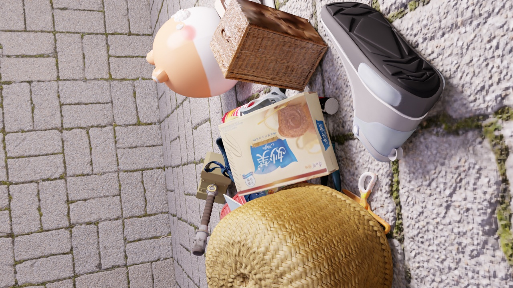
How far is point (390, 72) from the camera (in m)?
0.52
